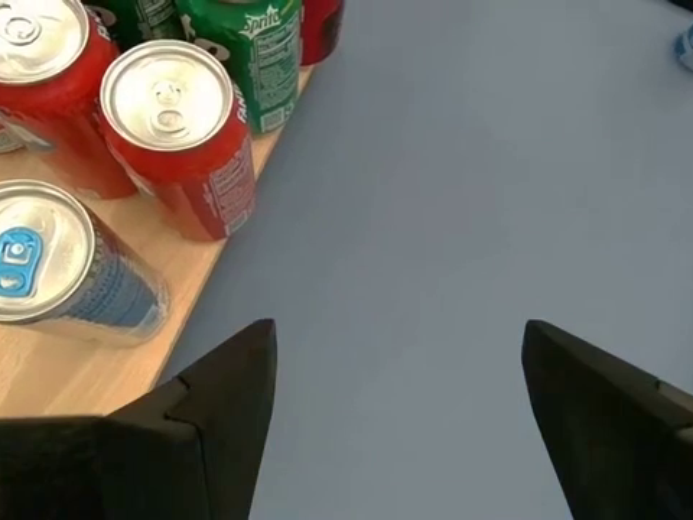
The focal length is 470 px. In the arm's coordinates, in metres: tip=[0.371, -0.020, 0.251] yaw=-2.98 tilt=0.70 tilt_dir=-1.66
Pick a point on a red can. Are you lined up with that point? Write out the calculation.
Red can: pixel (33, 51)
Going straight down, the gripper lands at: (306, 390)
Gap right in the picture ≈ -0.136 m
Gap up in the picture ≈ 0.128 m
Picture right, in the arm's axes = (cos(yaw), sin(yaw)) = (cos(-2.98), sin(-2.98)) = (-0.987, -0.161)
Picture up, in the arm's axes = (-sin(yaw), cos(yaw)) = (0.161, -0.987)
Move = gap right · picture right + gap up · picture up = -0.136 · (-0.987, -0.161) + 0.128 · (0.161, -0.987) = (0.155, -0.104) m
Goal = tip + move = (0.371, -0.020) + (0.155, -0.104) = (0.526, -0.124) m
Length of the move = √(0.155² + (-0.104)²) = 0.187 m
Lined up (within 0.02 m)? 0.187 ≥ 0.02, so no
